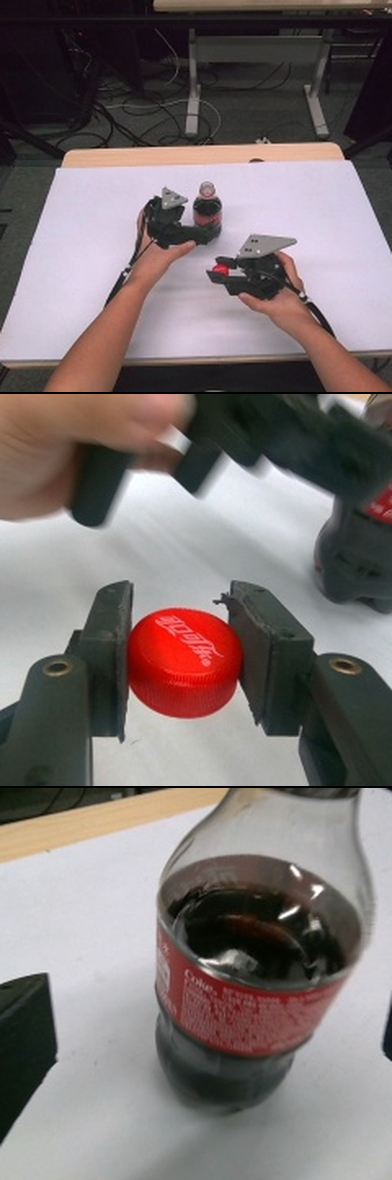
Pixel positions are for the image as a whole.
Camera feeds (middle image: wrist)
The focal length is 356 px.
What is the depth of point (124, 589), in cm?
10.0
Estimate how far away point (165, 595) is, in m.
0.224
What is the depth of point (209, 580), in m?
0.229
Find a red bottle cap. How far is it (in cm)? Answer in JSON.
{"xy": [183, 659], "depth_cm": 8.4}
